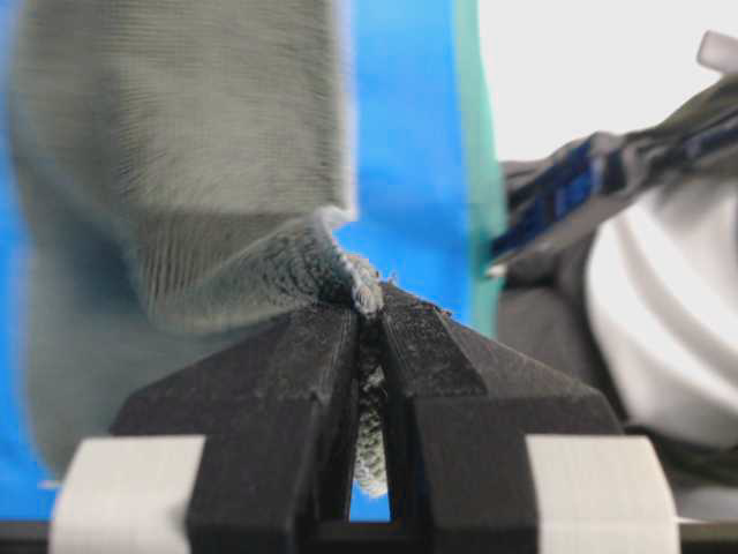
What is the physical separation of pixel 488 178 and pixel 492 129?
0.171 feet

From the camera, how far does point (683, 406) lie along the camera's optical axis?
2.245 feet

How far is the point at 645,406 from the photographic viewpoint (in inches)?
27.71

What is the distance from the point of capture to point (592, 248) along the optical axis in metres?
0.74

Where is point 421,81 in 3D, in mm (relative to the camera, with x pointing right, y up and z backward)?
(64, 187, -718)

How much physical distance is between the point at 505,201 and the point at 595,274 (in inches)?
4.62

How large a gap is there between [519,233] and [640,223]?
0.15m

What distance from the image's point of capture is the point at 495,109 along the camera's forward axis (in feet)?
2.41

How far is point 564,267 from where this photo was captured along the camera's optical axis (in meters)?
0.76

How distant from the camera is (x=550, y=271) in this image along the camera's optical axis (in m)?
0.76

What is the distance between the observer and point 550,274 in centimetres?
75.9

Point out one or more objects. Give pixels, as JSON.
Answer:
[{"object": "towel", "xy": [185, 173]}]

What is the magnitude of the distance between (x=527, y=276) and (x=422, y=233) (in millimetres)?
135

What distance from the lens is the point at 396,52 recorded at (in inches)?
28.24

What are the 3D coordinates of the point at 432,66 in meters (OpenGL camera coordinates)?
(0.076, 0.204, -0.727)
